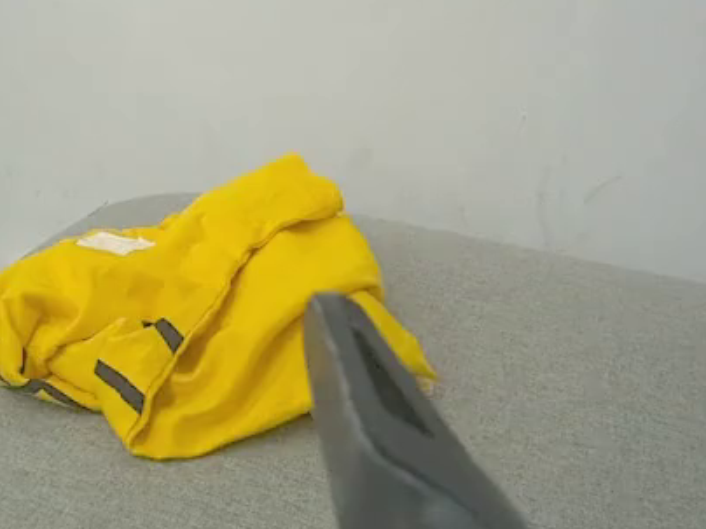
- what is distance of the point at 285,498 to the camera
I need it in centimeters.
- About 32.5 cm.
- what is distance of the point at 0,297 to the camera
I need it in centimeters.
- About 37.4 cm.
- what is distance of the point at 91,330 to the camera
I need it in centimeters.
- About 37.4 cm.
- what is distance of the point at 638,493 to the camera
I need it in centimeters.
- About 34.4 cm.
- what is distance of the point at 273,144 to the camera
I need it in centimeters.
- About 77.4 cm.
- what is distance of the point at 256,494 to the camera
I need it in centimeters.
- About 32.5 cm.
